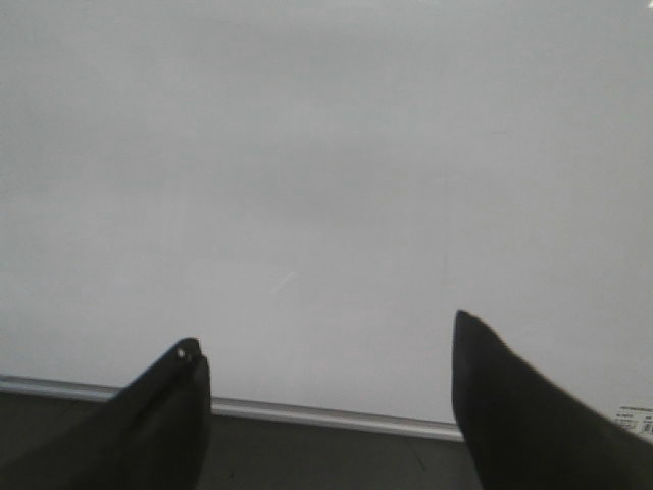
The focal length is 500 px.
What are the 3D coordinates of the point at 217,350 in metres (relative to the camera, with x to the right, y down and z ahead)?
(-0.085, 0.094, 0.404)

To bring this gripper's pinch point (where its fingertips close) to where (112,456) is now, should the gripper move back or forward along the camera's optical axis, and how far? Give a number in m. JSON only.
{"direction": "back", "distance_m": 0.047}

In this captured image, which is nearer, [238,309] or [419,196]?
[419,196]

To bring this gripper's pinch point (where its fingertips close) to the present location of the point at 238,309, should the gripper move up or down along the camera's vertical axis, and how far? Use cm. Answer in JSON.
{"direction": "down", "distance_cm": 2.7}

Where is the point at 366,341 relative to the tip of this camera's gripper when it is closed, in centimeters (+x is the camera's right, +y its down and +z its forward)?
(3.1, 5.2, 27.3)

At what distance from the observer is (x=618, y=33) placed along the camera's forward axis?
0.961 feet

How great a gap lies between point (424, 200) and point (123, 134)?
0.206 metres

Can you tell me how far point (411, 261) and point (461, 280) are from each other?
0.039 metres

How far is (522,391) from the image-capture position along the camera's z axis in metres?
0.085

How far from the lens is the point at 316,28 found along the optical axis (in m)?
0.304

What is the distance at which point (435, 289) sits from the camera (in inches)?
14.46

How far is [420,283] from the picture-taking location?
14.40 inches

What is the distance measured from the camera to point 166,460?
89 mm

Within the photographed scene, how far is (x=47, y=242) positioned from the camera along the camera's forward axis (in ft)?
1.225

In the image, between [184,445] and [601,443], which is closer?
[601,443]

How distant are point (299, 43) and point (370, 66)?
0.046 metres

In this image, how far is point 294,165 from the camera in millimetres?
338

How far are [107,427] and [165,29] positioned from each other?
28.6 centimetres

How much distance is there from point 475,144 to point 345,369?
0.200m

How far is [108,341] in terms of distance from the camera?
0.407 metres

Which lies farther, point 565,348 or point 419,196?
point 565,348

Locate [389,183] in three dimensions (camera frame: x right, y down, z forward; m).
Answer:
(0.044, -0.034, 0.338)

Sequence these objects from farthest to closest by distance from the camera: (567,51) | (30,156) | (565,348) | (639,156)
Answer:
1. (565,348)
2. (30,156)
3. (639,156)
4. (567,51)

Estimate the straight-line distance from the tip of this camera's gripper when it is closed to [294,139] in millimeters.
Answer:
235

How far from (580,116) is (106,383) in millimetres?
409

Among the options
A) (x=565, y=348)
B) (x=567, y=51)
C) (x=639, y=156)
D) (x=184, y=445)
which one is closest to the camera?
(x=184, y=445)

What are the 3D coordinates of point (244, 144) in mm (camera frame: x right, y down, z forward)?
(-52, -59, 334)
